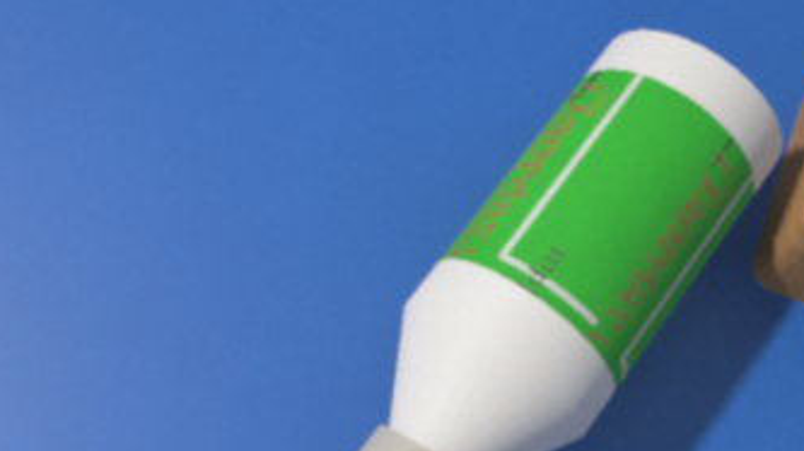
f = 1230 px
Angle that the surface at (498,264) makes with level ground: 28 deg
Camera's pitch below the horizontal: 70 deg
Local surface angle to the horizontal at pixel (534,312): 2 deg
